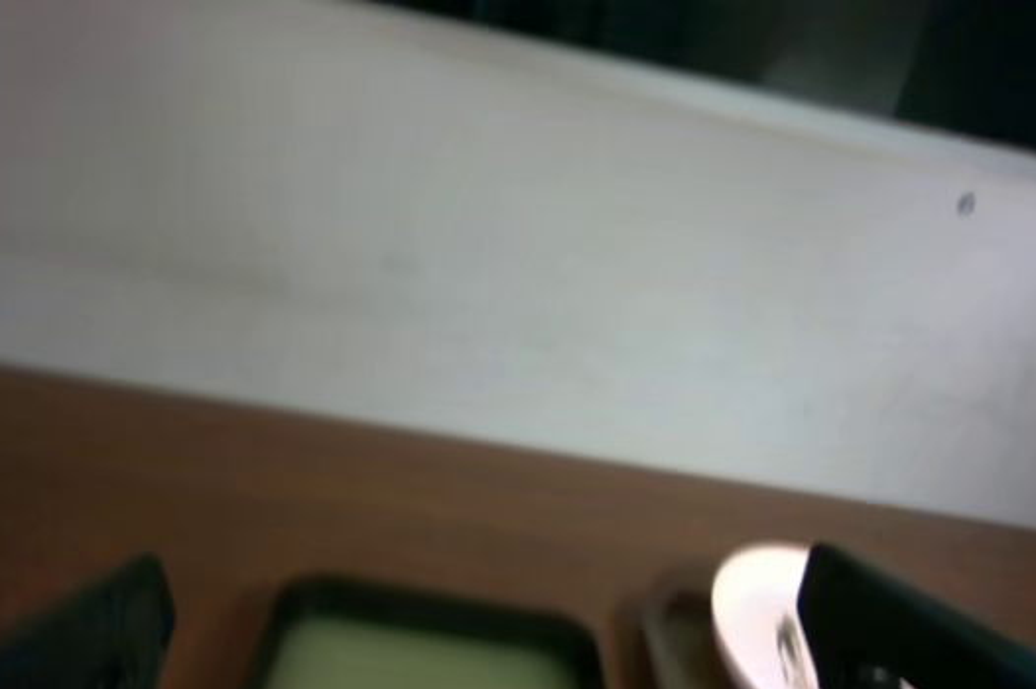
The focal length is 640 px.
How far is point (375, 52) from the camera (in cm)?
55.8
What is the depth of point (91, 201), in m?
0.588
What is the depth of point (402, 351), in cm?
64.8
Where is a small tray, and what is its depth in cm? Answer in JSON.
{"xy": [377, 646], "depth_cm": 38.5}
